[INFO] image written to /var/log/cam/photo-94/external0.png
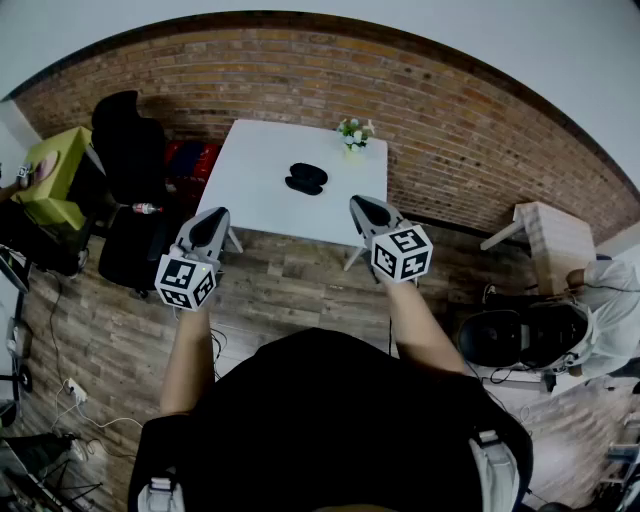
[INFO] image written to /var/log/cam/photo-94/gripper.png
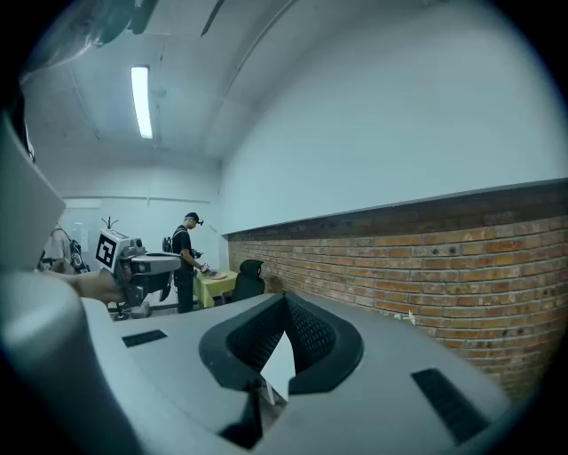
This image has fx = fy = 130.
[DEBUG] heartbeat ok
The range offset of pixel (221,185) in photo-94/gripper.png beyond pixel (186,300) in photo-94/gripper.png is 4ft.
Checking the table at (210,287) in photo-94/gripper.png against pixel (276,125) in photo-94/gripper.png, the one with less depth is pixel (276,125) in photo-94/gripper.png.
